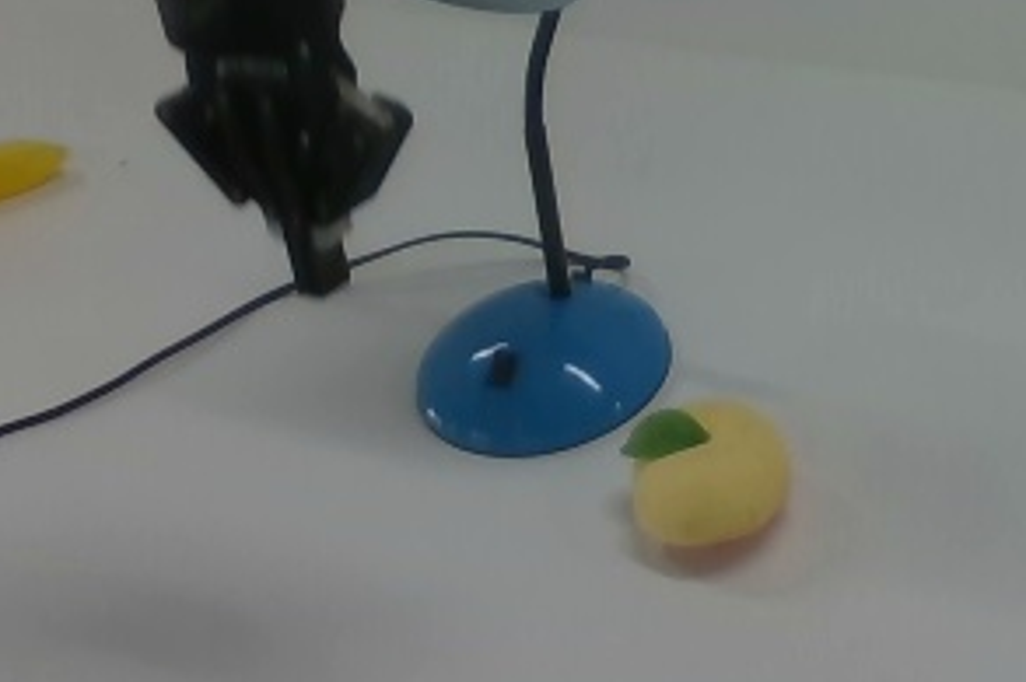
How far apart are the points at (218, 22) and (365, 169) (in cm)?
8.5
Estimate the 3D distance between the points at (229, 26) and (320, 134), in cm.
6.4
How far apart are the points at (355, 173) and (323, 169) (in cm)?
3.5
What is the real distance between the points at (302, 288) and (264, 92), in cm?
9.7
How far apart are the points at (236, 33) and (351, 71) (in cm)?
5.3
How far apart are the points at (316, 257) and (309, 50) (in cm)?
10.6
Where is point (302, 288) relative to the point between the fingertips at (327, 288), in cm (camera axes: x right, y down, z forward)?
-0.9, -0.1, -0.9
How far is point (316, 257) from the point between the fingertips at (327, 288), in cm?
2.3
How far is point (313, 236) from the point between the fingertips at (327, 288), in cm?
3.3
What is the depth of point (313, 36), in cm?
86.8
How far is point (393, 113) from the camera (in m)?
0.88
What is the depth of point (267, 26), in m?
0.85
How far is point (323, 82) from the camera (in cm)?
87.3
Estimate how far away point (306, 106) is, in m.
0.88
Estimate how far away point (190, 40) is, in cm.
85.9
